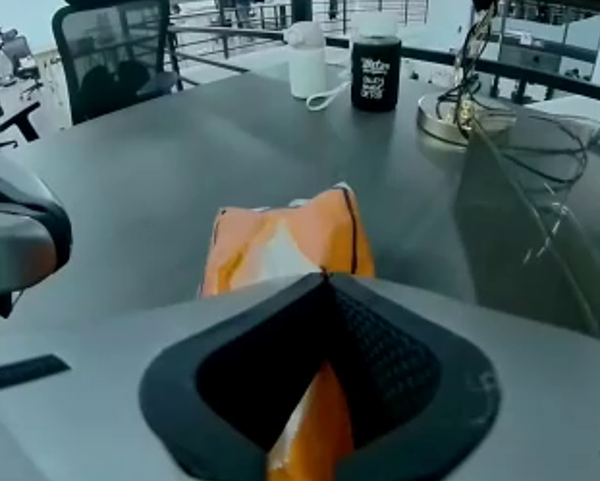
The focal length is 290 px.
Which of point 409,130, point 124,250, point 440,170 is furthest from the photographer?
point 409,130

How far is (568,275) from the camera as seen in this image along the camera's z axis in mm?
187

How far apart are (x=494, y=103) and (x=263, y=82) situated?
458mm

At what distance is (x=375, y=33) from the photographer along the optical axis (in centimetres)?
33.2

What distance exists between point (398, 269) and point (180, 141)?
33.4cm

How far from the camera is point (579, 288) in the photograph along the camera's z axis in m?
0.177

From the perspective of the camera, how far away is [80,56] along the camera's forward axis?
0.866 metres

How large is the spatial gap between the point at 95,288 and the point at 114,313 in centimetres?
3.4

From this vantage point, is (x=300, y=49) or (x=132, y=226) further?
(x=300, y=49)

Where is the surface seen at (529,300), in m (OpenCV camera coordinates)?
(0.161, 0.055, 0.184)

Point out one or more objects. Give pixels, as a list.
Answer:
- pack [284,230]

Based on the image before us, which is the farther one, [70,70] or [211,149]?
[70,70]

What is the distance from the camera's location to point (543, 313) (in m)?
0.174

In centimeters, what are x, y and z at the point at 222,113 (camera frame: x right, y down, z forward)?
(-13.5, -20.5, 45.2)

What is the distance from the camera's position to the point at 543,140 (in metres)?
0.311

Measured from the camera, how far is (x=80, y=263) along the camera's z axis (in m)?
0.240

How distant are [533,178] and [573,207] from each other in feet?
0.184

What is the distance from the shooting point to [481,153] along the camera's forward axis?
11.96 inches
